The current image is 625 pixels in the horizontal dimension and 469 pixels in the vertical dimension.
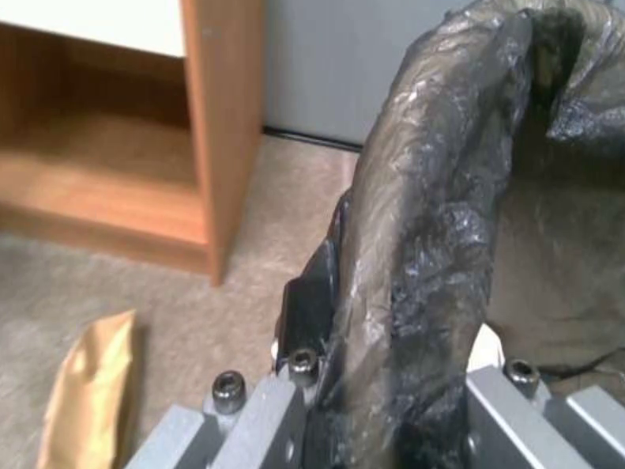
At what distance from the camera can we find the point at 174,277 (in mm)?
631

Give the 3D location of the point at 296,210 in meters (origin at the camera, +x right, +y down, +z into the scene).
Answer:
(-0.027, -0.032, 0.742)

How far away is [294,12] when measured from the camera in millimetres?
700

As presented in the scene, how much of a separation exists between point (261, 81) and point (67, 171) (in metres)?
0.344

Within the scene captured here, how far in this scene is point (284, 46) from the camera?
73.9 cm

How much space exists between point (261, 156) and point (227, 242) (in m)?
0.213

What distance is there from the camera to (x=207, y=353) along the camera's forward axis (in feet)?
1.845

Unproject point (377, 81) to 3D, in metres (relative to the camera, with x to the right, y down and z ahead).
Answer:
(0.124, -0.214, 0.749)

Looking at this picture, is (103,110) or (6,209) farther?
(103,110)

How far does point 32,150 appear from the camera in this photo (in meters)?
0.653

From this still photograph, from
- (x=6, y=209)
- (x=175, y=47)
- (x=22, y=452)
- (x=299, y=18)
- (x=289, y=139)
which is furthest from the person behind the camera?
(x=289, y=139)

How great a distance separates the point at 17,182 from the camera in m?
0.611

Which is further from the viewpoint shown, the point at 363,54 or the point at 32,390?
the point at 363,54

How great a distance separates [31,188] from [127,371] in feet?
0.950

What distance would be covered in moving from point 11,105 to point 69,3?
0.411 m

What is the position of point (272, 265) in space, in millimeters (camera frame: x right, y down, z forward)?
(-64, 40, 665)

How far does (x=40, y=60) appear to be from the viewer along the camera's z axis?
0.728m

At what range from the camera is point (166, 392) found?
52.6cm

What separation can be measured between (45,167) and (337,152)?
530 mm

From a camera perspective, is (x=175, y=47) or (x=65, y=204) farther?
(x=65, y=204)

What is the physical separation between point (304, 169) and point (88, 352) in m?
0.465

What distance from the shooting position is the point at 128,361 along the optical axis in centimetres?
49.7

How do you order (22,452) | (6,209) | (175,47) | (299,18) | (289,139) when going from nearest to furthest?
1. (175,47)
2. (22,452)
3. (6,209)
4. (299,18)
5. (289,139)
